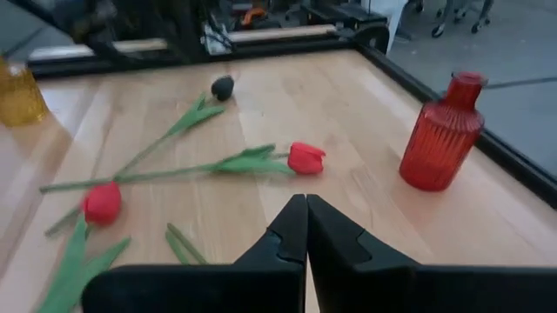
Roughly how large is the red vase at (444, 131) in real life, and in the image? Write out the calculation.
True span ≈ 13.0 cm
Opposite edges: (412, 185), (479, 74)
Apparent span = √((479 - 412)² + (185 - 74)²) = 130 px
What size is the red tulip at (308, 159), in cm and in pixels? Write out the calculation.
True span ≈ 3.9 cm
Opposite edges: (289, 155), (321, 163)
Apparent span = √((321 - 289)² + (163 - 155)²) = 33 px
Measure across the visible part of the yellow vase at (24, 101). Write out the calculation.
True span ≈ 8.5 cm
Opposite edges: (24, 66), (24, 124)
Apparent span = 124 - 66 = 58 px
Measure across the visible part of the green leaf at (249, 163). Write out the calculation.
True span ≈ 7.9 cm
Opposite edges: (220, 163), (286, 165)
Apparent span = √((286 - 220)² + (165 - 163)²) = 66 px
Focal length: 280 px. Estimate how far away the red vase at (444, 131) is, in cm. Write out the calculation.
Distance from the camera = focal length × true span / apparent span = 280 × 13.0 / 130 = 28.0 cm
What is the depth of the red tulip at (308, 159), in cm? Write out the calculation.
Distance from the camera = focal length × true span / apparent span = 280 × 3.9 / 33 = 33.1 cm
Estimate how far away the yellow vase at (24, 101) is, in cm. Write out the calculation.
Distance from the camera = focal length × true span / apparent span = 280 × 8.5 / 58 = 41.0 cm
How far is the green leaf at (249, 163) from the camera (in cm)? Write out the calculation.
Distance from the camera = focal length × true span / apparent span = 280 × 7.9 / 66 = 33.5 cm
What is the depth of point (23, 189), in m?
0.322
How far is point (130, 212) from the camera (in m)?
0.298
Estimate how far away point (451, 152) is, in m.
0.280
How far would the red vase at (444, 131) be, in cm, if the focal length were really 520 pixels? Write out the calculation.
Distance from the camera = focal length × true span / apparent span = 520 × 13.0 / 130 = 52.0 cm
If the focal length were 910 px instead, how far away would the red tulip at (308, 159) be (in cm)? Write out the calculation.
Distance from the camera = focal length × true span / apparent span = 910 × 3.9 / 33 = 107.5 cm
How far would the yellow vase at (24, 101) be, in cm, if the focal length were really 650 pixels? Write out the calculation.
Distance from the camera = focal length × true span / apparent span = 650 × 8.5 / 58 = 95.3 cm
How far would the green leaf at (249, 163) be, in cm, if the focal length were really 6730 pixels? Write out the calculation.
Distance from the camera = focal length × true span / apparent span = 6730 × 7.9 / 66 = 805.6 cm
